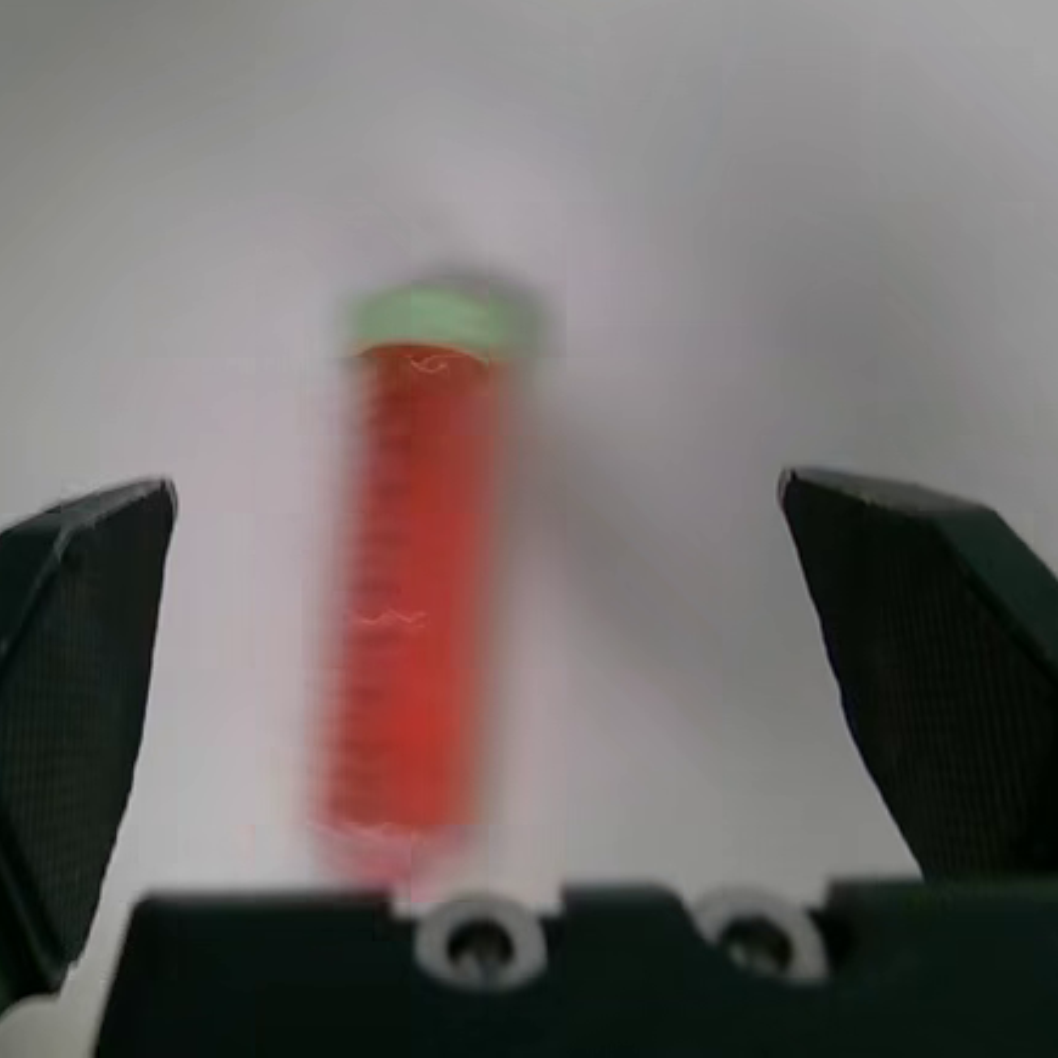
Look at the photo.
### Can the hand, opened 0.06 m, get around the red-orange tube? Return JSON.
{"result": true}

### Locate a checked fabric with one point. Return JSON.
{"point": null}

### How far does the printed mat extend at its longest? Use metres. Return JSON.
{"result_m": null}

